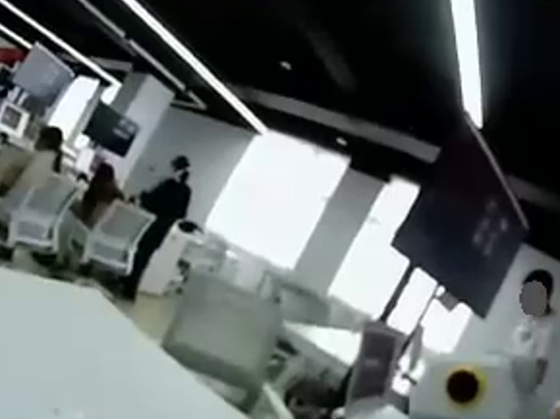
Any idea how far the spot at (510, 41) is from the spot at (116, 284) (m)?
3.69 metres
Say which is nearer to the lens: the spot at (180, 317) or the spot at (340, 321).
the spot at (180, 317)
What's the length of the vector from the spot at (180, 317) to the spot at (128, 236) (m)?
1.70 metres
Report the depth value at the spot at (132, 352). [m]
0.92 metres
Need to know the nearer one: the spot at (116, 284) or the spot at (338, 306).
the spot at (116, 284)
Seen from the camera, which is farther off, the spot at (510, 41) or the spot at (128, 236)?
the spot at (128, 236)
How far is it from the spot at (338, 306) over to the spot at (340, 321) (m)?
0.19 metres
